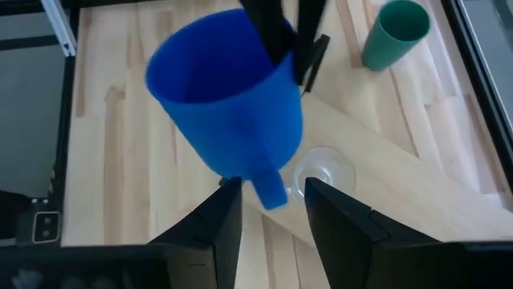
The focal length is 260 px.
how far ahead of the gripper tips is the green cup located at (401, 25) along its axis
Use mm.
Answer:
Around 366 millimetres
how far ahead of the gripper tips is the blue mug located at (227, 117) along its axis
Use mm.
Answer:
Around 25 millimetres
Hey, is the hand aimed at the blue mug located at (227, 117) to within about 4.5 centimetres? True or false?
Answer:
True
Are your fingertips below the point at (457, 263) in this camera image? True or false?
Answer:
False
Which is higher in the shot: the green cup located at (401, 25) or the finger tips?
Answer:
The green cup located at (401, 25)
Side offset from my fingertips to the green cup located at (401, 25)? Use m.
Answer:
0.227 metres right
